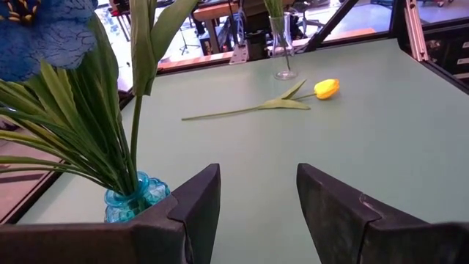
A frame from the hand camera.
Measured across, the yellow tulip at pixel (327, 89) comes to 46mm.
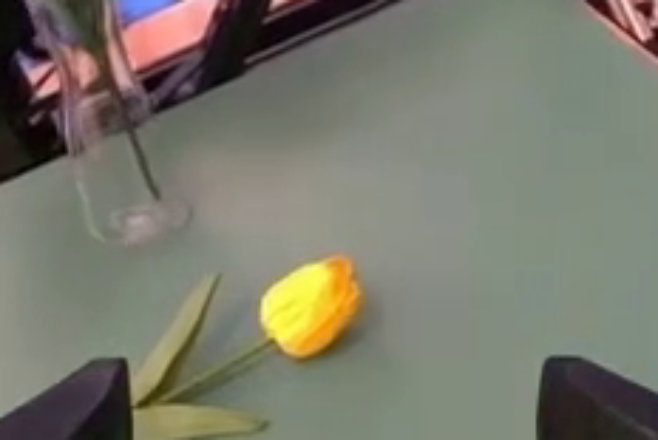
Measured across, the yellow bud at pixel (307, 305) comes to 48mm.
